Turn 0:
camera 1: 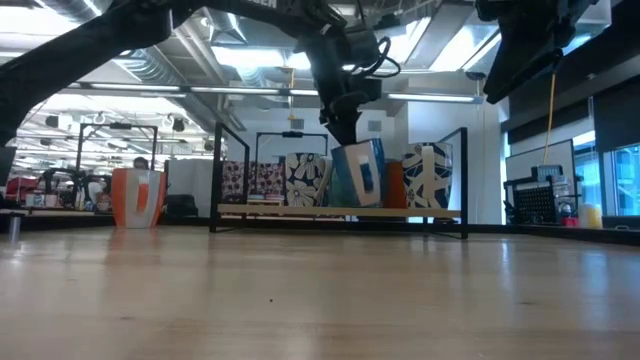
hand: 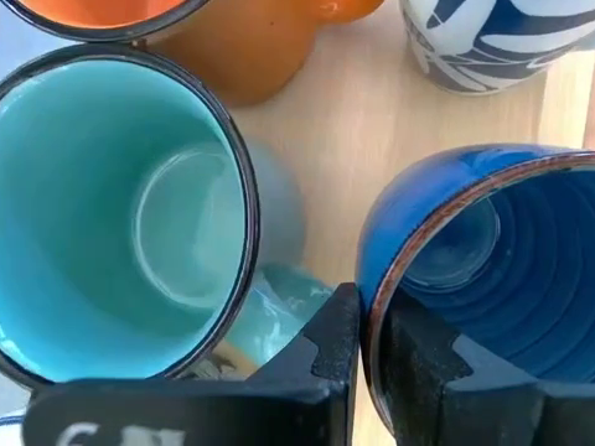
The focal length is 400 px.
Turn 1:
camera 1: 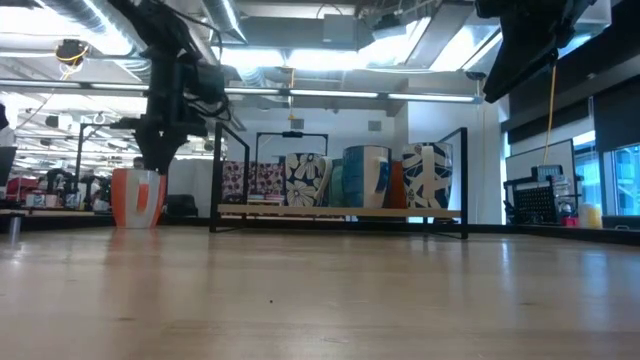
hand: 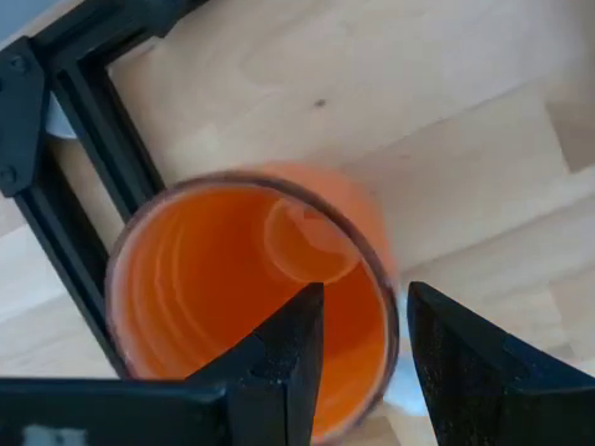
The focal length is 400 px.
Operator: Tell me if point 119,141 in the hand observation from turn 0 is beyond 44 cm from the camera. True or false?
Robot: false
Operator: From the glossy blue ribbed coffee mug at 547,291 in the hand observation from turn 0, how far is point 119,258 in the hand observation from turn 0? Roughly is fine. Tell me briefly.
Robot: About 18 cm, straight-line.
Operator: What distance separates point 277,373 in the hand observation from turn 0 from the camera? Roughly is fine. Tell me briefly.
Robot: 6 cm, roughly.
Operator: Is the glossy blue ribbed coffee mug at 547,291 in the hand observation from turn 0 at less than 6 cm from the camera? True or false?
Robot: false
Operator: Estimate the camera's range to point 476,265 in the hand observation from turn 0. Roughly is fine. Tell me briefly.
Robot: 15 cm or so.
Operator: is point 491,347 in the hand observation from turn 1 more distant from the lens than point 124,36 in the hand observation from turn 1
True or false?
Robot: false
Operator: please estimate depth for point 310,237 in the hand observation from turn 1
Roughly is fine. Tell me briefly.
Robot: The depth is 20 cm.
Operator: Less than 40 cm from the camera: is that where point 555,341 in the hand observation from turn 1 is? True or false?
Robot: true
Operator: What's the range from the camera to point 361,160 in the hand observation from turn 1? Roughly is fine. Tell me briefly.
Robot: Estimated at 19 cm.
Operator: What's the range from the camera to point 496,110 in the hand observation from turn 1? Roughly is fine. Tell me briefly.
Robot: Close to 17 cm.
